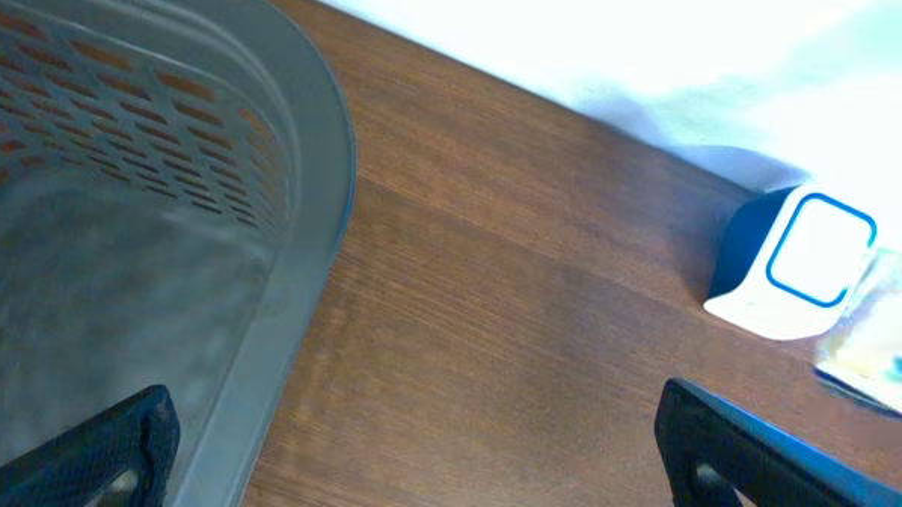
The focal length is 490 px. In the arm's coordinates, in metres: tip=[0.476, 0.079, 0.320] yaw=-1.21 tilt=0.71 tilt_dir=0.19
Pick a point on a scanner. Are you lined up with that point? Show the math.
Scanner: pixel (797, 258)
Spot straight below the gripper: (361, 368)
Error right in the picture ≈ 0.359 m
Error up in the picture ≈ 0.093 m
Picture right, in the arm's axes = (cos(yaw), sin(yaw)) = (cos(-1.21), sin(-1.21)) = (0.353, -0.936)
Picture up, in the arm's axes = (-sin(yaw), cos(yaw)) = (0.936, 0.353)
Move = error right × picture right + error up × picture up = 0.359 × (0.353, -0.936) + 0.093 × (0.936, 0.353) = (0.214, -0.303) m
Target = tip + move = (0.476, 0.079) + (0.214, -0.303) = (0.690, -0.224) m
Length of the move = √(0.214² + (-0.303)²) = 0.371 m
Lined up (within 0.02 m)? 0.371 ≥ 0.02, so no
